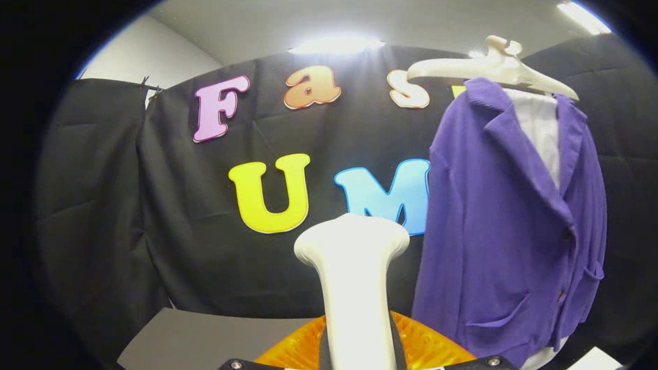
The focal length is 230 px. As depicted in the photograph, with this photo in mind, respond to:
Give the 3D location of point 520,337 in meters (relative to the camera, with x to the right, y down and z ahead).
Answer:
(0.317, 0.286, 0.191)

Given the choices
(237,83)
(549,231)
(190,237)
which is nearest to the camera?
(549,231)

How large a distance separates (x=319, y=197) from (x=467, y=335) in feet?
2.276

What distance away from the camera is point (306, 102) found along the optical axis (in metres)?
0.876

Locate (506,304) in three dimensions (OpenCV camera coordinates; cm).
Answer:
(25.9, 19.4, 21.5)

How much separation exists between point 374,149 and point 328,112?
250 mm

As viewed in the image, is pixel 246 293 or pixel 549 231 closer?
pixel 549 231

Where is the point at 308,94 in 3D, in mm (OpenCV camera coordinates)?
(-94, -431, 879)

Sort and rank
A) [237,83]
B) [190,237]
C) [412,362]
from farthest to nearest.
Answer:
1. [237,83]
2. [190,237]
3. [412,362]

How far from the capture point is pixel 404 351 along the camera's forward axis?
7.0 centimetres

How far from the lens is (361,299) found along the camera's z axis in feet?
0.348

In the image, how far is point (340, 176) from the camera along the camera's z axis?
0.834 meters

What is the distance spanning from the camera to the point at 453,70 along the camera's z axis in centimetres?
27.3

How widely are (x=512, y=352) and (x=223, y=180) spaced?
1.028 meters

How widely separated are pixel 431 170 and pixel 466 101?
12.9 cm

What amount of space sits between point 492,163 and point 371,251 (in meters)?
0.220

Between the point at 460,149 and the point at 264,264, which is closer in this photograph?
the point at 460,149

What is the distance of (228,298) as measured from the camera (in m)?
0.757

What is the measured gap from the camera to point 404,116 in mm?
841

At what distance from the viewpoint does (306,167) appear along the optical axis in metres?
0.859

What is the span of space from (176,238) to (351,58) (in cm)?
113.3

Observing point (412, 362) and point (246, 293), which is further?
point (246, 293)

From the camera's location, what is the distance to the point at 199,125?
32.89 inches
